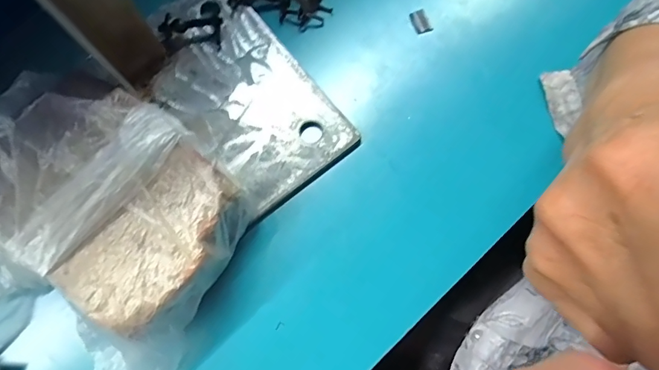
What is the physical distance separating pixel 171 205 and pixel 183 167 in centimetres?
2.5

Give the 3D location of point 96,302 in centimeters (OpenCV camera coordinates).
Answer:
(-13.3, 6.7, 25.0)

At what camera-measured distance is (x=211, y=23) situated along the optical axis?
1.193ft

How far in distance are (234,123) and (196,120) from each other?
3.0 cm

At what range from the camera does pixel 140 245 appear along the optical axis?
262mm

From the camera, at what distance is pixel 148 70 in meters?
0.354

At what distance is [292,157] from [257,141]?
0.030 m

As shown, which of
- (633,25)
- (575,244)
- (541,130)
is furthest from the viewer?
(541,130)

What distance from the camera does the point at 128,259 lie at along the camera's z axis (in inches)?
10.19

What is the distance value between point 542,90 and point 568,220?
260 millimetres

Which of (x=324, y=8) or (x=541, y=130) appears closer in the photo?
(x=541, y=130)

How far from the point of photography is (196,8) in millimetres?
373

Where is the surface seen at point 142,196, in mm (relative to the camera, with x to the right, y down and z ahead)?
(-114, 7, 268)

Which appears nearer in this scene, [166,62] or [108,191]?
[108,191]

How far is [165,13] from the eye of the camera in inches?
14.45

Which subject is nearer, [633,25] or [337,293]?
[633,25]

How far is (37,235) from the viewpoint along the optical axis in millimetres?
253

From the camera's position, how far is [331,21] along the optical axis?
1.220 ft

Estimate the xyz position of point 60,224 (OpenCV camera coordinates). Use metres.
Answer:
(-0.155, 0.023, 0.253)

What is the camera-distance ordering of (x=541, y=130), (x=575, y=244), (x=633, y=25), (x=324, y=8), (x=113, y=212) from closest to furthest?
(x=575, y=244) < (x=633, y=25) < (x=113, y=212) < (x=541, y=130) < (x=324, y=8)

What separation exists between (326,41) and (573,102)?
20.2 centimetres

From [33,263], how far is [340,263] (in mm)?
200

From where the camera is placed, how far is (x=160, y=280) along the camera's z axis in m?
0.256
